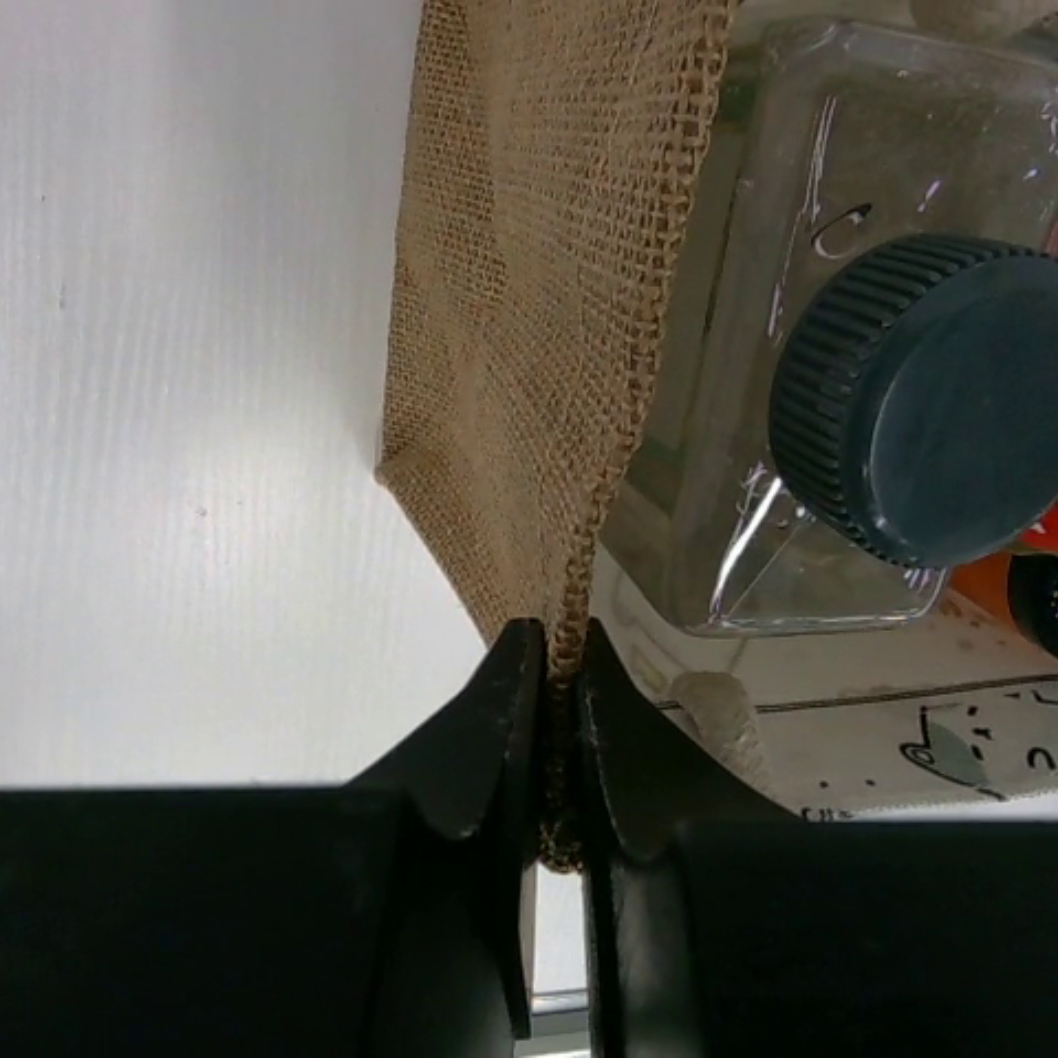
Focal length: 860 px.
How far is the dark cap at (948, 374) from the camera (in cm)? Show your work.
Physical size ≈ 3.3 cm
Edges: (863, 545), (1013, 246)
Size in pixels = √((1013 - 863)² + (545 - 246)²) = 335 px
Depth = focal length · physical size / size in pixels = 860 · 3.3 / 335 = 8.5 cm
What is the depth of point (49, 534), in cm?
24.1
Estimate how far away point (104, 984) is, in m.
0.030
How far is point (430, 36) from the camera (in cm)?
20.8
